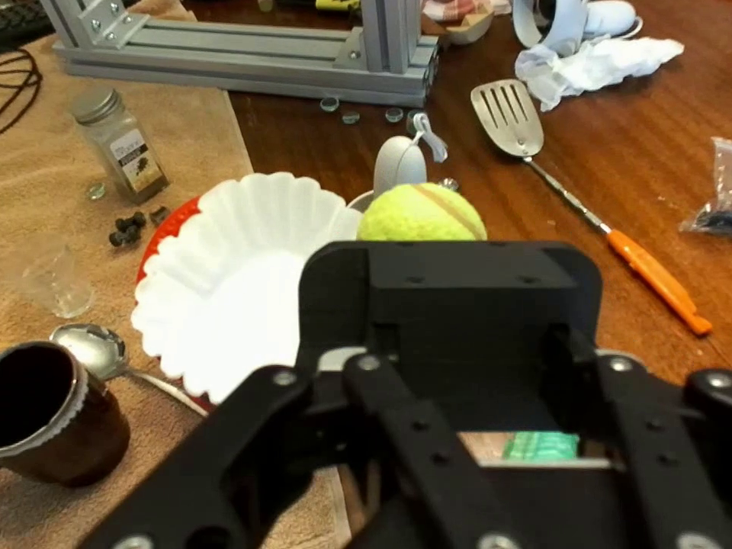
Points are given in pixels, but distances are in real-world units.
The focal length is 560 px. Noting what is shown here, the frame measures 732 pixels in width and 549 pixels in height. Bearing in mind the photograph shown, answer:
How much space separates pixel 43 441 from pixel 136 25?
560 millimetres

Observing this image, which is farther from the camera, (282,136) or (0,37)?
(0,37)

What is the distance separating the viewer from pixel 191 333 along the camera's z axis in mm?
334

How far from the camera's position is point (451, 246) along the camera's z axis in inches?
6.52

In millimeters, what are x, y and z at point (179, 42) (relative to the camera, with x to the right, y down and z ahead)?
(-222, -276, 661)

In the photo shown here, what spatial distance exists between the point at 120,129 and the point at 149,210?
0.269 feet

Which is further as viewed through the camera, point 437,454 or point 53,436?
point 53,436

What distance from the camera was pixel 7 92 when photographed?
697mm

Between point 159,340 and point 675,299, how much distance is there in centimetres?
35.9

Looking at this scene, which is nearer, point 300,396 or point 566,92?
point 300,396

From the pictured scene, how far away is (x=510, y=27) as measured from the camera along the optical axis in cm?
68.9

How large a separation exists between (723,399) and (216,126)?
0.579m

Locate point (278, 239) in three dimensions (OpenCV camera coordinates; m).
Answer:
(-0.061, -0.024, 0.386)

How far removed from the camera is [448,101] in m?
0.606

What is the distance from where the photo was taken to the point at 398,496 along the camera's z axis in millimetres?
88

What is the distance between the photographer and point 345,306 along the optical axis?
0.163 m

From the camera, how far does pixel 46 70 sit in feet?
2.367
